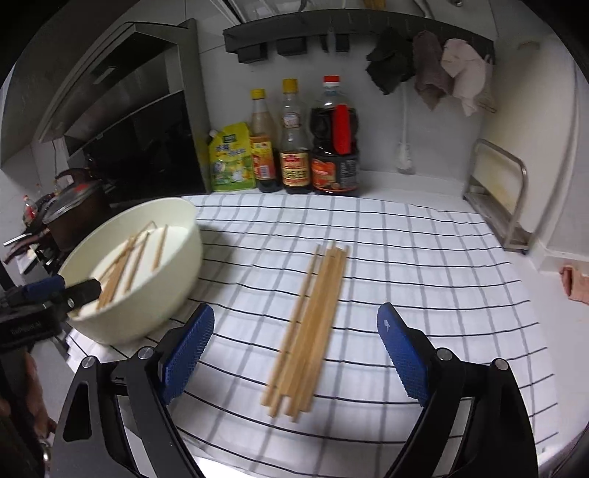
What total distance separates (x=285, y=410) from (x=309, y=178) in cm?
43.6

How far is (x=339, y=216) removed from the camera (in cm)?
39.4

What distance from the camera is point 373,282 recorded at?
275 millimetres

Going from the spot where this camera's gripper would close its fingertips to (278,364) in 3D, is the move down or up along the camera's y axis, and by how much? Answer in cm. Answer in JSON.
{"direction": "down", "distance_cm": 7.3}

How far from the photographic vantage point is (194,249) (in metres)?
0.269

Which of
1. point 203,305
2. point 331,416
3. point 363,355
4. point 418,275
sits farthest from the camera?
point 418,275

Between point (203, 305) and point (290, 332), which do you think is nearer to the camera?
point (203, 305)

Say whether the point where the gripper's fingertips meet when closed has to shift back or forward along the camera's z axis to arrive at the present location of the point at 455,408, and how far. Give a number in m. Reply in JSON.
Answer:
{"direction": "back", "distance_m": 0.089}

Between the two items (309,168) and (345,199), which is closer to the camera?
(345,199)

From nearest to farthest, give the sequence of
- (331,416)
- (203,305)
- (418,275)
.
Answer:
(203,305)
(331,416)
(418,275)

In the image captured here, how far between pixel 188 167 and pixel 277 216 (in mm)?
305

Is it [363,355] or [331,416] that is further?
[363,355]

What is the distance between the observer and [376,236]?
34.8 centimetres

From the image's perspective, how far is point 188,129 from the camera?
44.4 centimetres

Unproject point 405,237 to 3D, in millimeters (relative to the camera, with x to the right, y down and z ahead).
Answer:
(177, -22, 338)

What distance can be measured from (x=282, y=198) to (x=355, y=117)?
220mm

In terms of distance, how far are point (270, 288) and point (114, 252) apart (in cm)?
33.9

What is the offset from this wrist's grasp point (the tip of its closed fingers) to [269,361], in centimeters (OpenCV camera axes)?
(-2.7, 7.3, 7.5)

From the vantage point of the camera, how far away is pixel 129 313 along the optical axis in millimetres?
185

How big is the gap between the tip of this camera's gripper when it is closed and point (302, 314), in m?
0.122

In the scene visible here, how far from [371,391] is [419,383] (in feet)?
0.454

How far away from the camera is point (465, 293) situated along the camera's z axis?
0.766 ft

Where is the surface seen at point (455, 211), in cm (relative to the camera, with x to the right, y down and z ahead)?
(31.9, -8.0, 36.7)

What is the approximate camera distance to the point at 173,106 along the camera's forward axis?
409 millimetres

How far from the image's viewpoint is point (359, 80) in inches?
14.47

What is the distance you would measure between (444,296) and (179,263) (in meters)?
0.325

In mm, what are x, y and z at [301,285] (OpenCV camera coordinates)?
(7, 43, 283)
